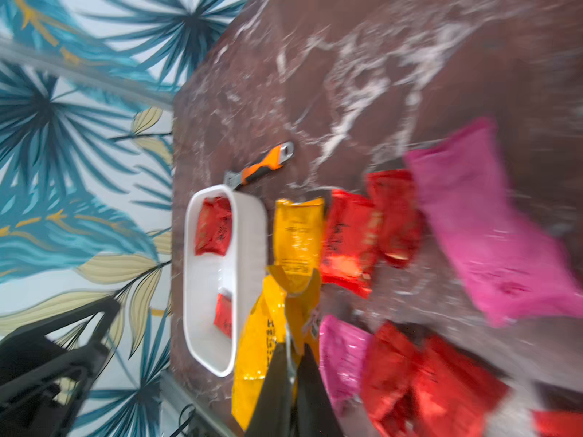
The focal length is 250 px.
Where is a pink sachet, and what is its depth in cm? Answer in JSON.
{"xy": [509, 261], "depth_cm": 14.9}
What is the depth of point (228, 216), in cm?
41.7
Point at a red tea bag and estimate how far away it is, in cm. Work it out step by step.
Position in the image: (348, 254)
Edges: (344, 287), (358, 195)
Apparent span = √((358 - 344)² + (287 - 195)²) = 93 px
Actual span ≈ 8.8 cm
Depth = focal length × actual span / apparent span = 250 × 8.8 / 93 = 23.7 cm
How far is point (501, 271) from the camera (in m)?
0.154
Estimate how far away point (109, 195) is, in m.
0.641
